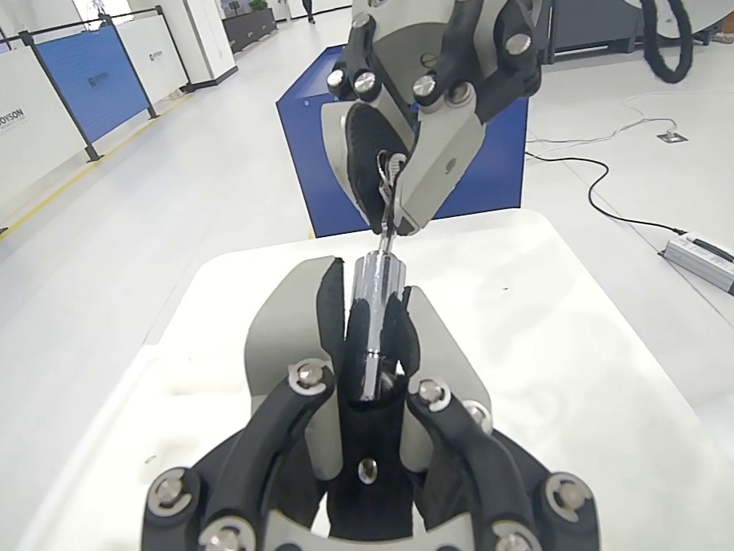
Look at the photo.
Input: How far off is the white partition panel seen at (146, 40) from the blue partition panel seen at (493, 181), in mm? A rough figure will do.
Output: The distance of the blue partition panel seen at (493, 181) from the white partition panel seen at (146, 40) is about 5765 mm.
